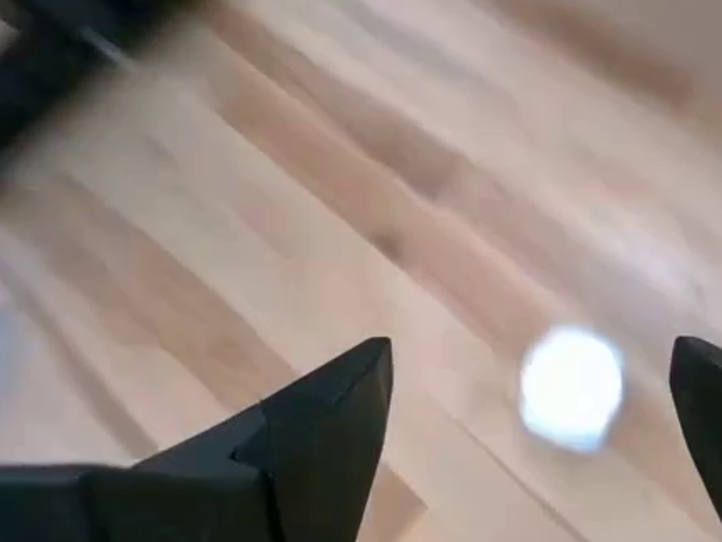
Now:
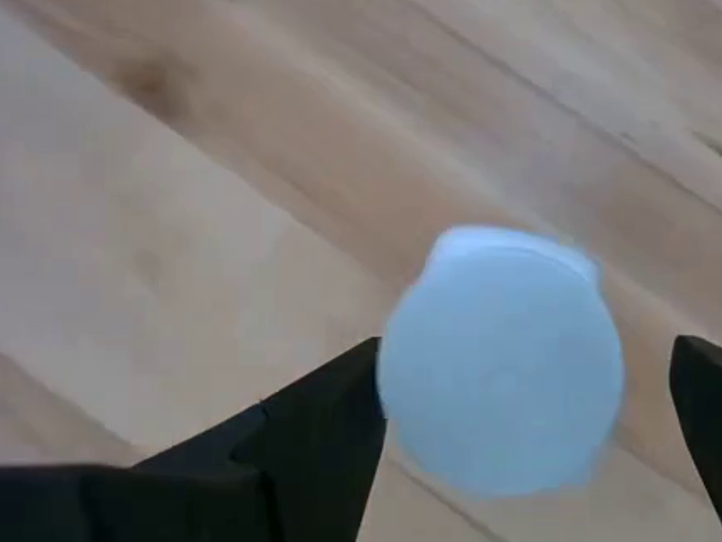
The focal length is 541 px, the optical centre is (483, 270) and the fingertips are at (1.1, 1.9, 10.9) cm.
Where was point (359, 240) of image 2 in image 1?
[491, 334]
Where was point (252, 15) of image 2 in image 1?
[444, 211]
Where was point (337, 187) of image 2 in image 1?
[481, 304]
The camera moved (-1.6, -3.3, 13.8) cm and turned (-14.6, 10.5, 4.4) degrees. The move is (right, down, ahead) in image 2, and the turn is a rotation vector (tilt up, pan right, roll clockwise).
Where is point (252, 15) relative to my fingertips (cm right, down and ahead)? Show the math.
Match in image 1: (444, 211)
Lens distortion: small
With the camera's turn undone = (444, 211) rotated by (14.6, -10.5, -4.4) degrees = (325, 67)
Disparity in x = 325 - 252 = 73 px
Pixels from centre = 325 - 483 = -158 px
Depth = (focal length × move right - pixels from centre × move ahead) / disparity = (541 × (-1.6) - (-158) × 13.8) / 73 = (-865.6 - (-2180.4)) / 73 = 1314.8 / 73 = 18.0 cm
Right of the camera = (x - centre x) × depth / focal length = (252 - 483) × 18.0 / 541 = -7.7 cm
Down from the camera = (y - centre y) × depth / focal length = (15 - 270) × 18.0 / 541 = -8.5 cm
Offset = (right, down, depth) - fingertips = (-7.7, -8.5, 18.0) - (1.1, 1.9, 10.9) = (-8.8, -10.4, 7.1) cm
Is that point where the fingertips would close? no
